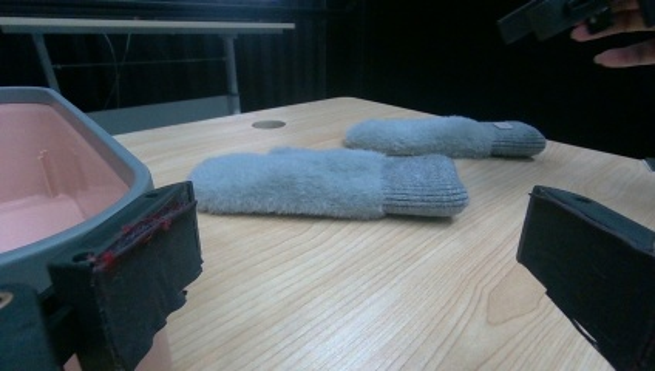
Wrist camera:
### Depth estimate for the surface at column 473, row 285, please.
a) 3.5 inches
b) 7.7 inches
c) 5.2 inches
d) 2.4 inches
b

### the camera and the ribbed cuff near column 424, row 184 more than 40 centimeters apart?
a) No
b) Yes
a

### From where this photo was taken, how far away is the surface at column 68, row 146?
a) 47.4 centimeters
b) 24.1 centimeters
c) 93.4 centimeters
b

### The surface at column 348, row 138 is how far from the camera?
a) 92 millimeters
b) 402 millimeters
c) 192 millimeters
b

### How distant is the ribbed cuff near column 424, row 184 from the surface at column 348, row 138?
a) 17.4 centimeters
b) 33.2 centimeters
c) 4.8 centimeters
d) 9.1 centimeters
a

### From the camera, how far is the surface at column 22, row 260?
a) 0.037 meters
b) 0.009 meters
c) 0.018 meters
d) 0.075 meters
d

